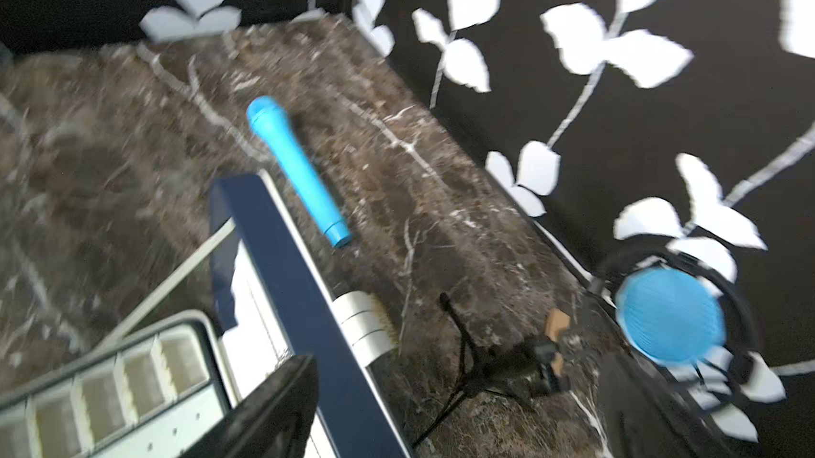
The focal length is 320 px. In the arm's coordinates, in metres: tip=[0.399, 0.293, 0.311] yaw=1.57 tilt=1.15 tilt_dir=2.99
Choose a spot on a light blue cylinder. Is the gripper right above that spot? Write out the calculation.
Light blue cylinder: at (297, 172)
Going straight down, the gripper lands at: (359, 425)
Error right in the image ≈ -0.129 m
Error up in the image ≈ 0.248 m
Image right, in the arm's axes = (cos(yaw), sin(yaw)) = (cos(1.57), sin(1.57)) = (0.001, 1.000)
Image up, in the arm's axes = (-sin(yaw), cos(yaw)) = (-1.000, 0.001)
Move = error right × image right + error up × image up = -0.129 × (0.001, 1.000) + 0.248 × (-1.000, 0.001) = (-0.248, -0.129) m
New position = tip + move = (0.399, 0.293) + (-0.248, -0.129) = (0.151, 0.164) m
Length of the move = √((-0.248)² + (-0.129)²) = 0.280 m
Lined up (within 0.02 m)? 0.280 ≥ 0.02, so no
